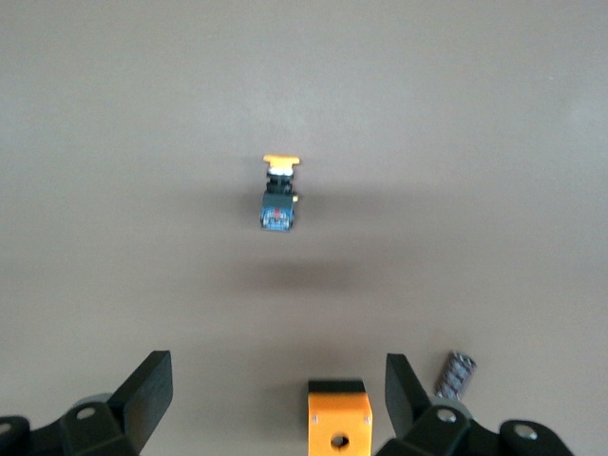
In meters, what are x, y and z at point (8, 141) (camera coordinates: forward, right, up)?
(0.402, -0.329, 0.098)

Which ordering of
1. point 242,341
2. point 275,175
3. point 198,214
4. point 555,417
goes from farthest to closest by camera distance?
point 555,417, point 242,341, point 198,214, point 275,175

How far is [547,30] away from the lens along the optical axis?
38.8cm

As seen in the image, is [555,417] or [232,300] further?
[555,417]

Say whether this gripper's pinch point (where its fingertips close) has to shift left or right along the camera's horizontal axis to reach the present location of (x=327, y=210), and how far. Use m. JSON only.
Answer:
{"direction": "right", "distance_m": 0.035}

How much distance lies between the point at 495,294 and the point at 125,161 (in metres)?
0.463

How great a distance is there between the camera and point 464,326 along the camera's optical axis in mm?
457

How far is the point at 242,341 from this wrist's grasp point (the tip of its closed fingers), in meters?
0.310

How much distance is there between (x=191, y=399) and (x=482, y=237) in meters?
0.416

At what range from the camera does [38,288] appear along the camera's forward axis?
0.437 m

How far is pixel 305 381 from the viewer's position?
0.469 metres

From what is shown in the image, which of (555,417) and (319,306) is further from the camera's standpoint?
(555,417)

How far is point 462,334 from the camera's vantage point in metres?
0.460

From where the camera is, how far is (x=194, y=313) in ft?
1.468

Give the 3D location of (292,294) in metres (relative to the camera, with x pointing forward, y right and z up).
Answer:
(0.445, -0.017, -0.079)

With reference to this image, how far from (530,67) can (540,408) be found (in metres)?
0.429

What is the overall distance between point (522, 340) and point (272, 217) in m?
0.354

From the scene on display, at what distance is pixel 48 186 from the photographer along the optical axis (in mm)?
413

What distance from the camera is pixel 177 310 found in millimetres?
446

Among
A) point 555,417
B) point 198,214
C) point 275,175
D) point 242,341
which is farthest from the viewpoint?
point 555,417

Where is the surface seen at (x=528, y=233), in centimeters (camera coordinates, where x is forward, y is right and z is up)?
(43.4, 26.4, -0.4)

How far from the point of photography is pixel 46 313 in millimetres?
444

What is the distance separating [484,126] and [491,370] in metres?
0.305

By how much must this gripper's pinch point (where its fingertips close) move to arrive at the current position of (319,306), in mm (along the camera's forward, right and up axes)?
(285, 27, -34)

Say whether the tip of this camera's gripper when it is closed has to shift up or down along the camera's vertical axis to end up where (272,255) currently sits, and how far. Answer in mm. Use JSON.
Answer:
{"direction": "up", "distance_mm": 30}

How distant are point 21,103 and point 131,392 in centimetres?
42.0

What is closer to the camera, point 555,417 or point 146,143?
point 146,143
